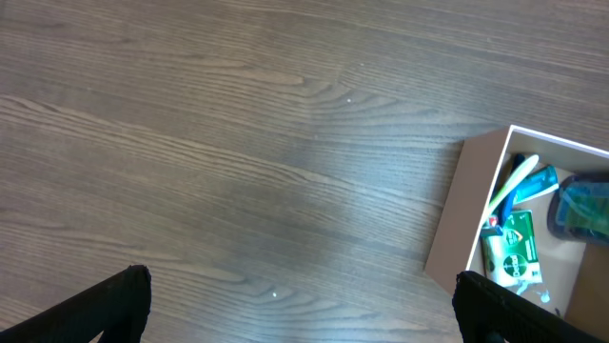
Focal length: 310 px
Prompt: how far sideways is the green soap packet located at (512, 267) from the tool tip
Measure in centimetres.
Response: 25.1 to the right

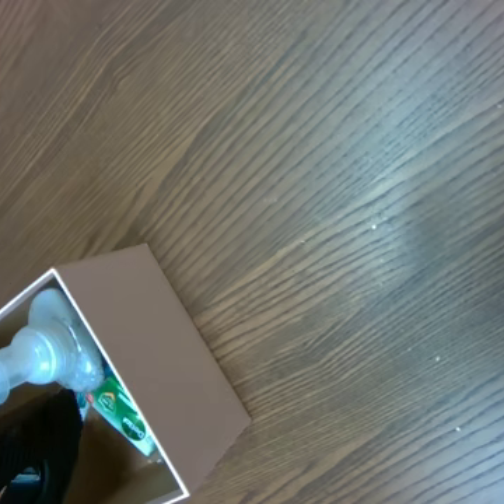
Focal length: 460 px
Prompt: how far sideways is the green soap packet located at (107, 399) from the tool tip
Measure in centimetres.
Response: 17.5 to the left

